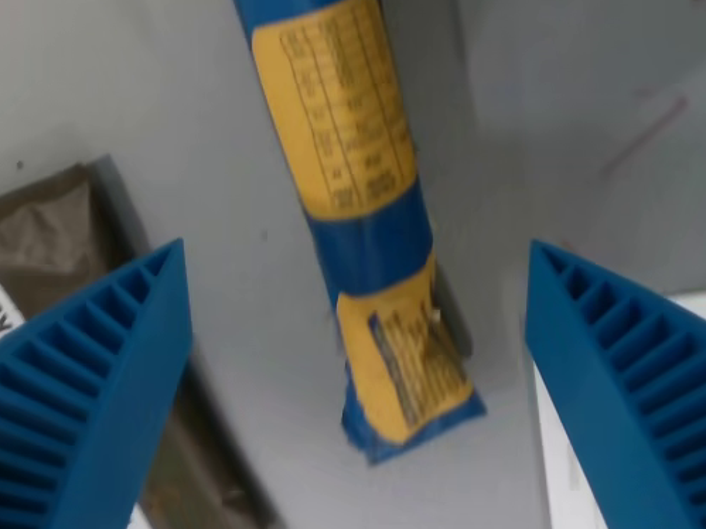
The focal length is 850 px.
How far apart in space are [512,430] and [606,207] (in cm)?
7.9

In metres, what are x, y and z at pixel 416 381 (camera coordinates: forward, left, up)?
(0.232, -0.017, -0.032)

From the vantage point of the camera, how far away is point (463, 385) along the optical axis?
0.243 metres

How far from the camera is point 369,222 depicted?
21.1 centimetres

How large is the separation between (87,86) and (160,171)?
0.030m

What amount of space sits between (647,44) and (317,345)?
0.417ft

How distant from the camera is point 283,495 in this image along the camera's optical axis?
288 millimetres

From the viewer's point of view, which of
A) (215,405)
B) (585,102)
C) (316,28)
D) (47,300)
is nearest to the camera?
(316,28)

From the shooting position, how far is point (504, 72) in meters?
0.228

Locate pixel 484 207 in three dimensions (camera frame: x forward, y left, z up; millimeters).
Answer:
(244, -38, 16)

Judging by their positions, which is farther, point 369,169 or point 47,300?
point 47,300

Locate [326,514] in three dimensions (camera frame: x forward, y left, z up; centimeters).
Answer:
(29.1, 0.9, -8.4)

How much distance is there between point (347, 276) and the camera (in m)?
0.219

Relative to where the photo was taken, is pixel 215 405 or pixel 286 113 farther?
pixel 215 405

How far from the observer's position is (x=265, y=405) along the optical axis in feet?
0.897

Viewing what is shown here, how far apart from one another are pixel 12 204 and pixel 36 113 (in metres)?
0.026

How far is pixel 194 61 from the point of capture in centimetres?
22.9

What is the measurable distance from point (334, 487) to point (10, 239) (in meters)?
0.128

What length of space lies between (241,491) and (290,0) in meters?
0.163

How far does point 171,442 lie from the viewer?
272 mm

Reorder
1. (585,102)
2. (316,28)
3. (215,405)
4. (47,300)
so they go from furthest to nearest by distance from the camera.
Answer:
(215,405) → (47,300) → (585,102) → (316,28)

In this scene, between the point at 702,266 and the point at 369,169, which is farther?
the point at 702,266

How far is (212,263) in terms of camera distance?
253mm
